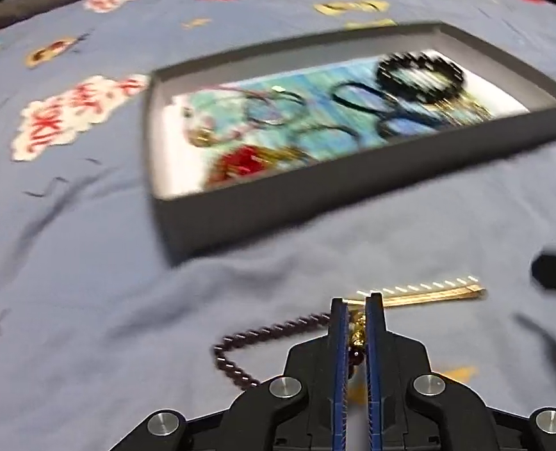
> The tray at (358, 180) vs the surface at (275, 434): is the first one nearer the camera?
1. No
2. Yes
1
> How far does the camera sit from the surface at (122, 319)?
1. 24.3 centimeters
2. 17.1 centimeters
2
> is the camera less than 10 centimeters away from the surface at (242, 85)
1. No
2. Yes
1
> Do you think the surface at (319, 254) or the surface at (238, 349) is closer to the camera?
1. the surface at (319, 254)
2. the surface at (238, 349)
2
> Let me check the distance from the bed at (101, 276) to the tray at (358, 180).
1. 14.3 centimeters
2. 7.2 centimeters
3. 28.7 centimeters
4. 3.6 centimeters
1
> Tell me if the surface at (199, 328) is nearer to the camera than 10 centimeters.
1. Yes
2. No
2
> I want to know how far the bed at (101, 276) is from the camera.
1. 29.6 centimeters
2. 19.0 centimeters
2
